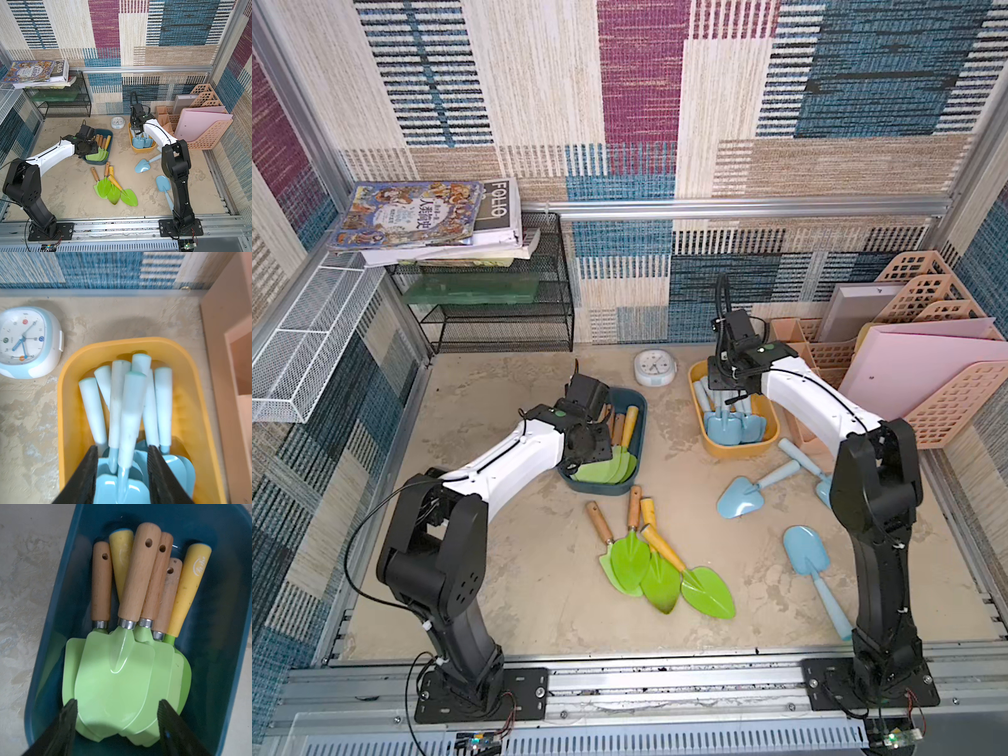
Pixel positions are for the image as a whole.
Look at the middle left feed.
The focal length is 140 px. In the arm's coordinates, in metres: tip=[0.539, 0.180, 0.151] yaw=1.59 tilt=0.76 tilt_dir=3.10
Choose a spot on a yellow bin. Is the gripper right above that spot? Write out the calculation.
Yellow bin: pixel (63, 416)
Where the gripper would land: (120, 442)
Offset right in the picture ≈ -0.063 m
Offset up in the picture ≈ 0.027 m
Picture right, in the arm's axes = (cos(yaw), sin(yaw)) = (cos(1.59), sin(1.59)) = (-0.019, 1.000)
Picture up, in the arm's axes = (-sin(yaw), cos(yaw)) = (-1.000, -0.019)
Move = offset right × picture right + offset up × picture up = -0.063 × (-0.019, 1.000) + 0.027 × (-1.000, -0.019) = (-0.026, -0.064) m
Target = tip + move = (0.539, 0.180) + (-0.026, -0.064) = (0.513, 0.116) m
Length of the move = √((-0.026)² + (-0.064)²) = 0.069 m
Lined up (within 0.02 m)? 0.069 ≥ 0.02, so no
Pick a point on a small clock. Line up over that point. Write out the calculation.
Small clock: pixel (25, 342)
Where the gripper would land: (120, 442)
Offset right in the picture ≈ -0.141 m
Offset up in the picture ≈ 0.126 m
Picture right, in the arm's axes = (cos(yaw), sin(yaw)) = (cos(1.59), sin(1.59)) = (-0.019, 1.000)
Picture up, in the arm's axes = (-sin(yaw), cos(yaw)) = (-1.000, -0.019)
Move = offset right × picture right + offset up × picture up = -0.141 × (-0.019, 1.000) + 0.126 × (-1.000, -0.019) = (-0.123, -0.143) m
Target = tip + move = (0.539, 0.180) + (-0.123, -0.143) = (0.416, 0.037) m
Length of the move = √((-0.123)² + (-0.143)²) = 0.189 m
Lined up before the move (within 0.02 m)? 0.189 ≥ 0.02, so no
